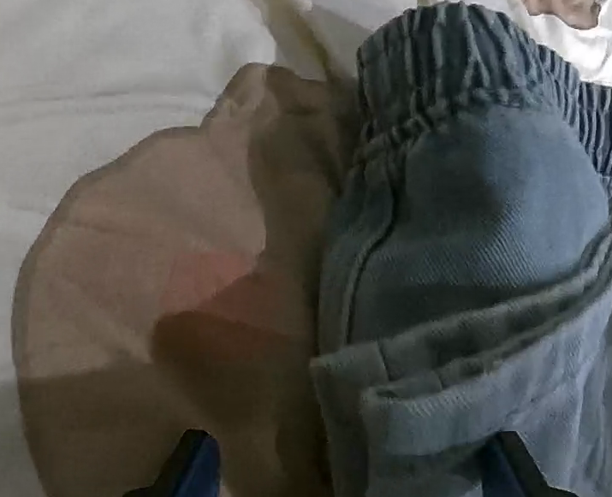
Of the surface at (475,38) and the surface at (45,174), the camera is closer to the surface at (45,174).
Of the surface at (254,34) and the surface at (2,335), the camera is closer to the surface at (2,335).
Of the surface at (264,214) and the surface at (83,225), the camera is closer to the surface at (83,225).
From where the picture was taken, the surface at (298,486) is about 134 mm away.
Going straight from the surface at (45,174) to the surface at (254,34) covers 89 mm.
